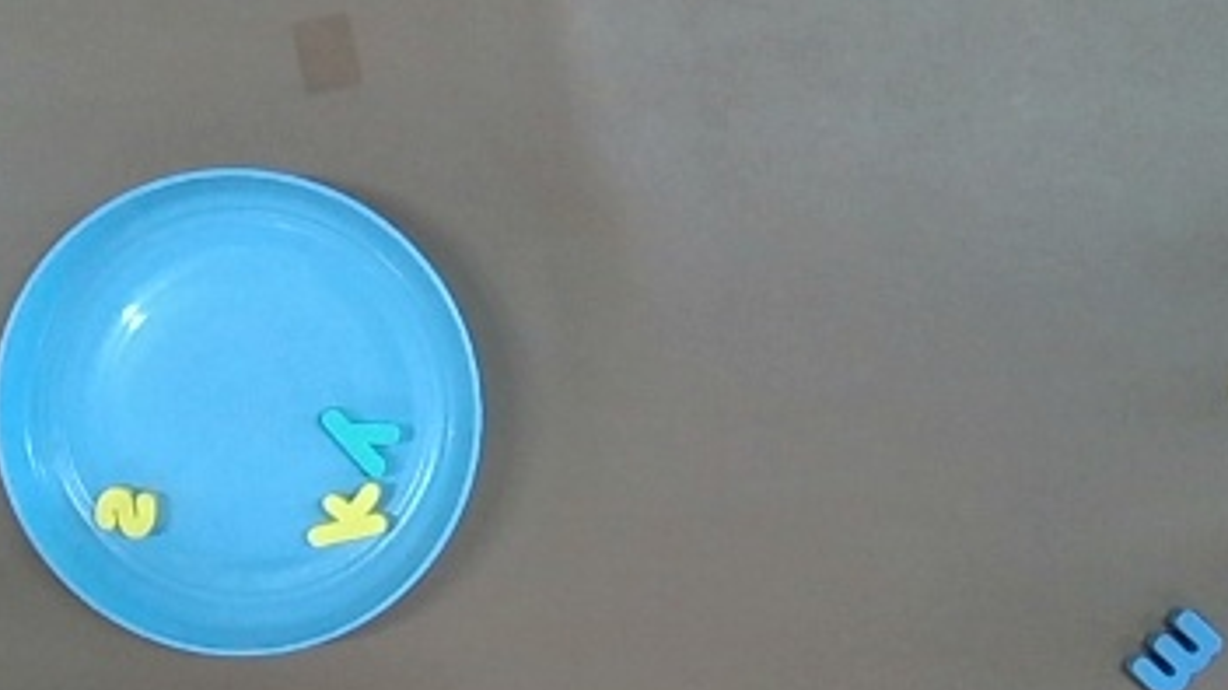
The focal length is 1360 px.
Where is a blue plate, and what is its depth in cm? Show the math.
Pixel: (222, 306)
Endpoints: (237, 169), (237, 653)
Apparent size = 653 − 169 = 484 px
Physical size ≈ 19.8 cm
Depth = focal length × physical size ÷ apparent size = 1360 × 19.8 ÷ 484 = 55.6 cm
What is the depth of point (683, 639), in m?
0.584
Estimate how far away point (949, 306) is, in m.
0.570
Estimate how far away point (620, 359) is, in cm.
57.2
